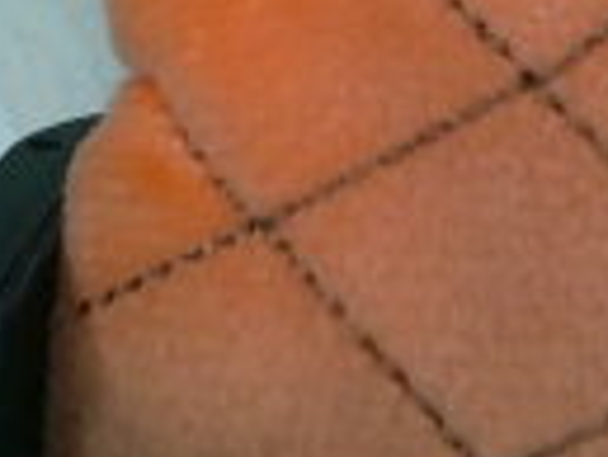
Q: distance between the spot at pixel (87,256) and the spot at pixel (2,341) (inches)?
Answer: 0.3 inches.
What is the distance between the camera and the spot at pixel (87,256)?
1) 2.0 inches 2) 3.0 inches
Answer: 2)
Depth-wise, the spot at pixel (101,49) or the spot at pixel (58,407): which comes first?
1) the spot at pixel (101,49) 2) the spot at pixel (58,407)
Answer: 2)
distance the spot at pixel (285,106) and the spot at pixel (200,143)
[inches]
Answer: 0.3 inches.
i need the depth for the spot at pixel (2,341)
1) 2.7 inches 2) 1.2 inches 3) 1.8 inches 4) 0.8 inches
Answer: 1)
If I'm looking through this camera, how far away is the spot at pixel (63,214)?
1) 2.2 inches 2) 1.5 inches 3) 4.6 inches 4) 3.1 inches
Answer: 4)
